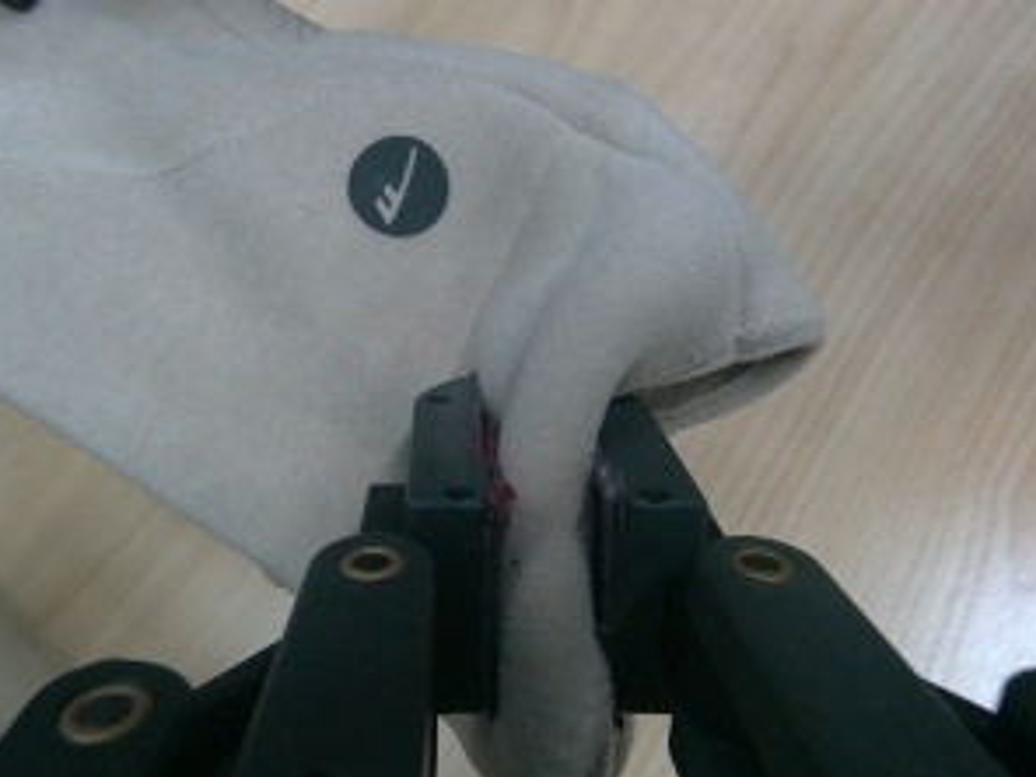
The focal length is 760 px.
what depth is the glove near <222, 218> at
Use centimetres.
11.0 cm.
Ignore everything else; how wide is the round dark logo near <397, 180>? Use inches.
0.6 in.
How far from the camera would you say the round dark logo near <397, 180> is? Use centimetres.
11.0 cm.
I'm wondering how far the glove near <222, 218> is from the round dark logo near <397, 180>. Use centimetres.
2.6 cm.
